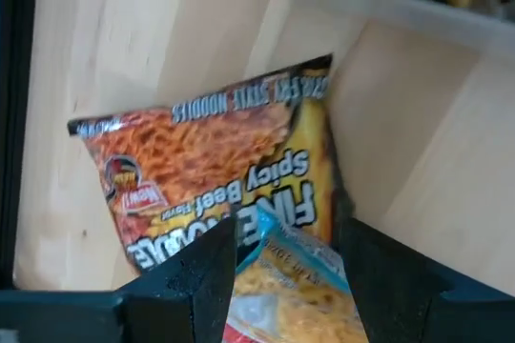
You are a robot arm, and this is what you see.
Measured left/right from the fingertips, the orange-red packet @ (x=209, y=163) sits 3.3 cm to the left.
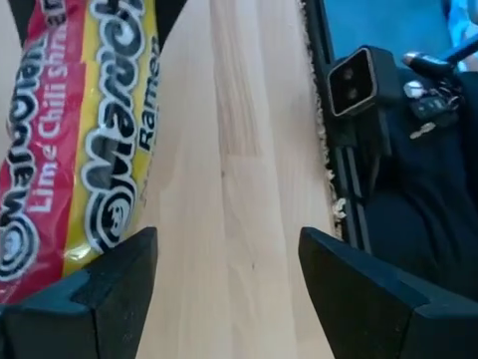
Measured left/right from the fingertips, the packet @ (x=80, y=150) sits 4.2 cm to the left.
